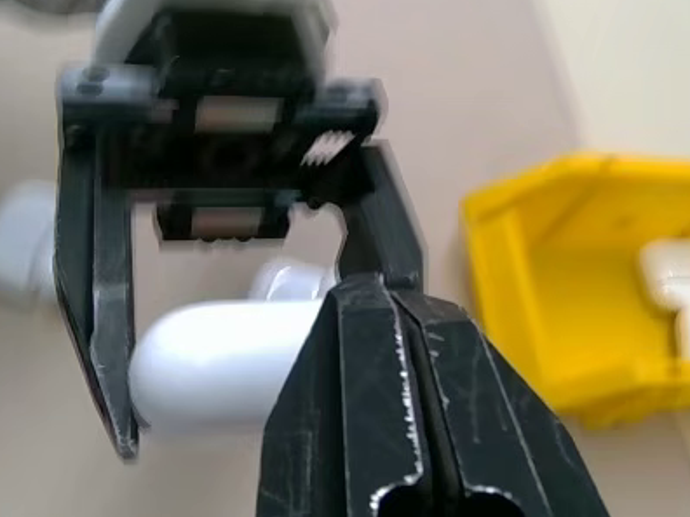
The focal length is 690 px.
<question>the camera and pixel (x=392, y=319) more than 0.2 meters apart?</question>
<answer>no</answer>
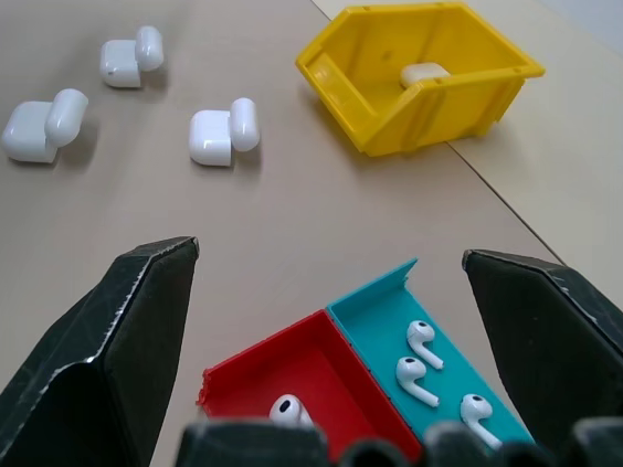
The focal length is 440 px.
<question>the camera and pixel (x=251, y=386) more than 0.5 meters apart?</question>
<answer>no</answer>
